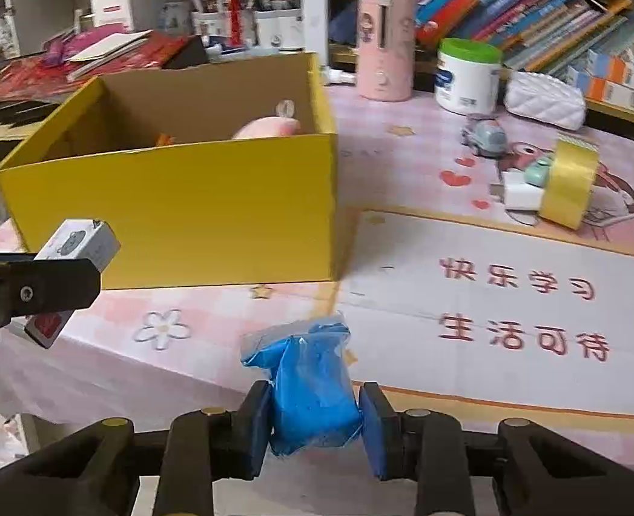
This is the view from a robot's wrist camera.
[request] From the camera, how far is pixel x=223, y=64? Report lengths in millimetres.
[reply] 431 millimetres
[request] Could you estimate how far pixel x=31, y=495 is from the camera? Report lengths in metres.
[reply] 0.053 metres
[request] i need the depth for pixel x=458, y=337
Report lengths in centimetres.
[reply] 30.0 centimetres
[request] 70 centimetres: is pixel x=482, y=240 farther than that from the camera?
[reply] no
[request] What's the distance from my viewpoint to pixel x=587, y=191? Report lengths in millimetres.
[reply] 354 millimetres
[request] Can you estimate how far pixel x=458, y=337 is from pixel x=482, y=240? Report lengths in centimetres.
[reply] 12.0 centimetres
